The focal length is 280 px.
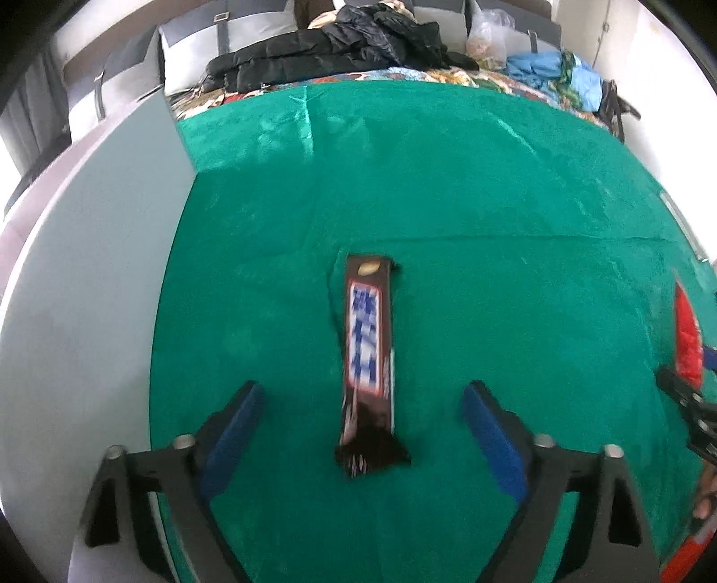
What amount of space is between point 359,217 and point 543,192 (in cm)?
18.1

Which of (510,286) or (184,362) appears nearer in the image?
(184,362)

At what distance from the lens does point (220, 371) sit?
129 mm

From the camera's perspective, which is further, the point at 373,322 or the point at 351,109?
the point at 351,109

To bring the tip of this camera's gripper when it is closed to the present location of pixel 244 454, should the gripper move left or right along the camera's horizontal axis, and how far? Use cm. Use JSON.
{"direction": "left", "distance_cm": 5.7}

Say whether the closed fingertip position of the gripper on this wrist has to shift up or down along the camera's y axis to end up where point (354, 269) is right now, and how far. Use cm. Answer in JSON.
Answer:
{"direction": "up", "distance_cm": 5.4}

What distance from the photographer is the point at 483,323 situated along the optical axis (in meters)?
0.143

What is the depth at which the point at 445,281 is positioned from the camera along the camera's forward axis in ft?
0.508

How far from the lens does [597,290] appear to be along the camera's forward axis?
0.154 meters

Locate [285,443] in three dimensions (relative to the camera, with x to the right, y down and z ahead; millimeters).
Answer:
(-36, 64, 114)

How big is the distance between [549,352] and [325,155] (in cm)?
22.8

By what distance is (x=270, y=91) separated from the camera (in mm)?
494

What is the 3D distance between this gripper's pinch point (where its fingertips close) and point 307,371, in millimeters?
27

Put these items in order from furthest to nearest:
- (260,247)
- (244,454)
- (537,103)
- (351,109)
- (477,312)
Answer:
(537,103), (351,109), (260,247), (477,312), (244,454)

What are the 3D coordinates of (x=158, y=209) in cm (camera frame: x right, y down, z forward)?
(-14.3, -6.8, 14.5)

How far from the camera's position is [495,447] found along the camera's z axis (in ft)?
0.255

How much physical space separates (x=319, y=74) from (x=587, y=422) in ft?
2.736

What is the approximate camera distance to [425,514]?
99mm

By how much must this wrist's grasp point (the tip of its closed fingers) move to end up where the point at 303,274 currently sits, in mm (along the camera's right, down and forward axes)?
(-34, -54, 26)

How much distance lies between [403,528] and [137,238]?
21.3cm

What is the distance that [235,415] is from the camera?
8.8 centimetres

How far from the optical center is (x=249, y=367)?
131mm

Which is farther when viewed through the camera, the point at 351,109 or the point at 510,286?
the point at 351,109

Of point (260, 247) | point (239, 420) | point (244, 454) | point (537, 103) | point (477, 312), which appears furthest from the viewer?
point (537, 103)

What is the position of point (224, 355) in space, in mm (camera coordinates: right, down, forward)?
(-74, 26, 133)

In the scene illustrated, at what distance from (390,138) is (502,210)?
12.7 centimetres

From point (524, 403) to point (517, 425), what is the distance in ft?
0.185
